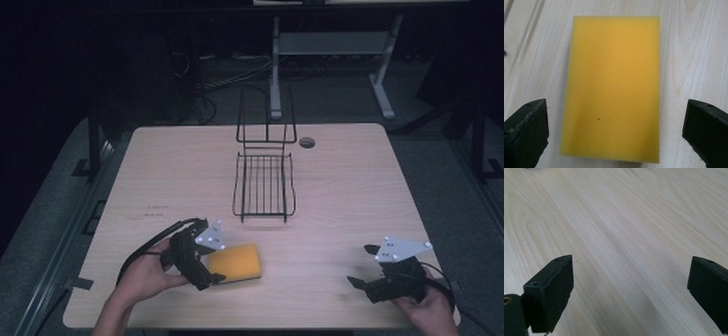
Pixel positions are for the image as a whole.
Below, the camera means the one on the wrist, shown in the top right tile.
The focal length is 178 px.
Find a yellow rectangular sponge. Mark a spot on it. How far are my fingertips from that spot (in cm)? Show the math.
Where the fingertips would meet: pixel (615, 109), depth: about 11.4 cm
Yellow rectangular sponge: pixel (614, 83), depth: about 12.9 cm
Forward = object depth - fingertip depth = 12.9 - 11.4 = 1.5 cm
Right of the fingertips: about 0.0 cm
Down from the fingertips: about -1.8 cm
Distance = sqrt(forward^2 + right^2 + down^2) = sqrt(1.5^2 + 0.0^2 + (-1.8)^2) = 2.3 cm
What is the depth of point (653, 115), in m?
0.123
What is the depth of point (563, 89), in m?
0.168
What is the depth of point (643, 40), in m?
0.133
